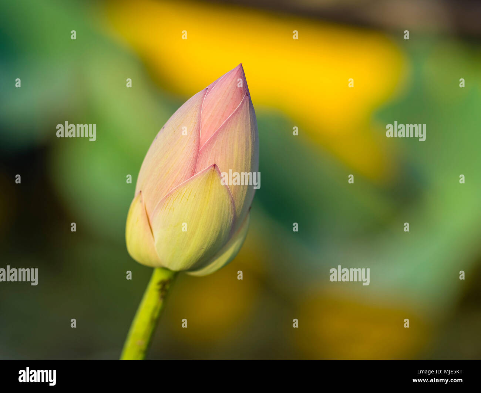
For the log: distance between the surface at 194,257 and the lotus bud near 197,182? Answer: 0.036 metres.
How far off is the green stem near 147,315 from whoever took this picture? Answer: 0.238 metres.
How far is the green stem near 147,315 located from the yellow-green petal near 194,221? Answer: 0.057 metres.
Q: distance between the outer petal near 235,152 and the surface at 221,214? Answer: 0.028 metres.
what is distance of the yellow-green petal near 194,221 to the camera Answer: 0.218 metres.
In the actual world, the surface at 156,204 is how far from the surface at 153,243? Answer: 0.019 metres.
